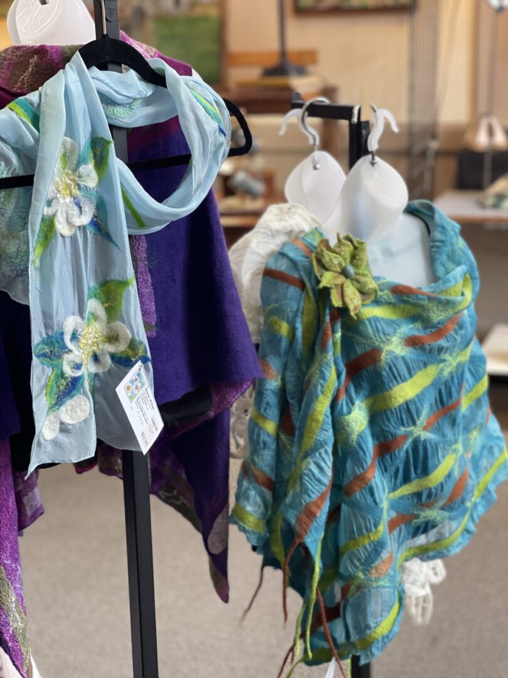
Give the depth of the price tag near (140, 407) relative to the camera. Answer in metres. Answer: Somewhere near 1.637 m.
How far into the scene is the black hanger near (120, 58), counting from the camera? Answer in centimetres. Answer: I'd estimate 159.1 cm.
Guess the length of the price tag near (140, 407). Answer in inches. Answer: It's 4.0 in long.
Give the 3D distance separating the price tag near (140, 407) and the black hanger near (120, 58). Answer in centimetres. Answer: Straight line: 43.6 cm.
